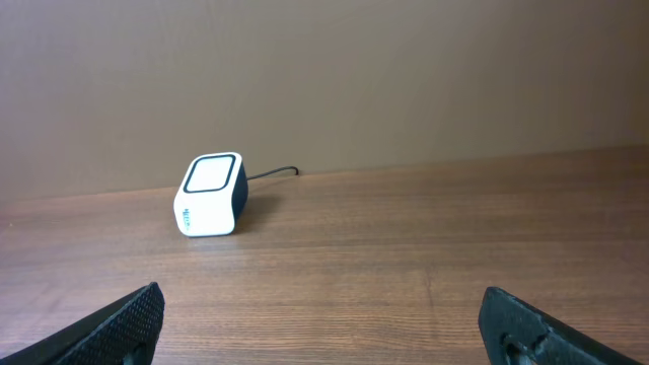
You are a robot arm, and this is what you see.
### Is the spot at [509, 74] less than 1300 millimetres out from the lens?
Yes

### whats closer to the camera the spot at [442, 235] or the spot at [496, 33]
The spot at [442, 235]

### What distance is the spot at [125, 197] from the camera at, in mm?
674 millimetres

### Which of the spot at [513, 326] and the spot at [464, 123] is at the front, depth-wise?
The spot at [513, 326]

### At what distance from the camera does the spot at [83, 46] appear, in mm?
577 millimetres

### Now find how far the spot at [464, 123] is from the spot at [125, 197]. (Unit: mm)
681 millimetres

